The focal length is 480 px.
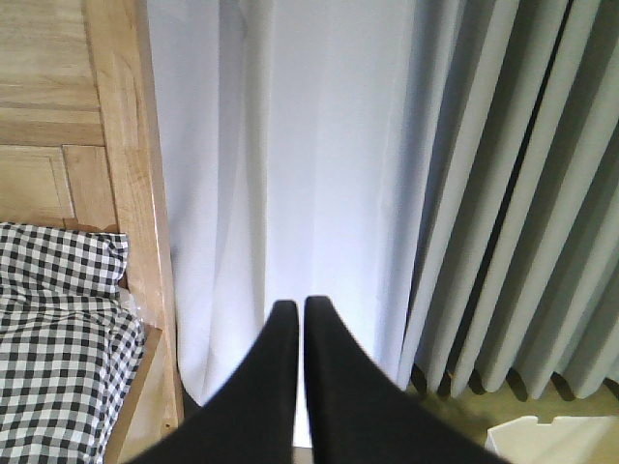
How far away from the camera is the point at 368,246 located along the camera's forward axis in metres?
0.882

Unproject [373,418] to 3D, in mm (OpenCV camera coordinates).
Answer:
(11, 30, 69)

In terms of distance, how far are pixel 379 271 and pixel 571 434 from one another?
1.247 feet

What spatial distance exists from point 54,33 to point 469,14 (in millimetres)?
650

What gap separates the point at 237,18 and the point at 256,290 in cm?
46.7

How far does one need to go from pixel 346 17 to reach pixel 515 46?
33.4 cm

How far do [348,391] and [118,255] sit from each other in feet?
2.459

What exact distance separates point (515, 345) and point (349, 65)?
2.716 feet

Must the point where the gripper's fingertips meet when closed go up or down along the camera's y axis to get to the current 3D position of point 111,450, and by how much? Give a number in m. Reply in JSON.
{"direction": "down", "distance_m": 0.286}

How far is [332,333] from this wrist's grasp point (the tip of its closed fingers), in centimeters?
2.4

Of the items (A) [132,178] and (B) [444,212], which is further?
(B) [444,212]

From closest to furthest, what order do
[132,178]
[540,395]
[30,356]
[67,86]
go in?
[30,356], [67,86], [132,178], [540,395]

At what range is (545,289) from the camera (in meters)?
1.167

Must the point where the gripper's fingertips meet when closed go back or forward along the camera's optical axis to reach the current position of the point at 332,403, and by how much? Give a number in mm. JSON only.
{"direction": "back", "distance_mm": 47}

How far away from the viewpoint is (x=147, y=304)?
82.6 cm

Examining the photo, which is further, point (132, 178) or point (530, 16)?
point (530, 16)

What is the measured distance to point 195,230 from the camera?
0.877 m

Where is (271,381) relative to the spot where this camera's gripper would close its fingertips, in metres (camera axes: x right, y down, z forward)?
(-0.005, -0.002, -0.040)

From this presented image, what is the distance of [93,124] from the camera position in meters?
0.685

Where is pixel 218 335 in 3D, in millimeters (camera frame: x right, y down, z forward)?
(-158, 239, 925)

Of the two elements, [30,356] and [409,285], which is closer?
[30,356]

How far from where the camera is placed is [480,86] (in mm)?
852

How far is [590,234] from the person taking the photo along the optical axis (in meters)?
1.033

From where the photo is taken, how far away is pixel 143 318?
0.834 meters

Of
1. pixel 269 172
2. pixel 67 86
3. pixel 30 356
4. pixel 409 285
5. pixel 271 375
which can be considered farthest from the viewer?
pixel 409 285

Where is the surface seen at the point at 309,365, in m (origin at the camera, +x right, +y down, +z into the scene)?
(0.002, 0.034, 0.105)

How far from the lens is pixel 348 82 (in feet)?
2.536
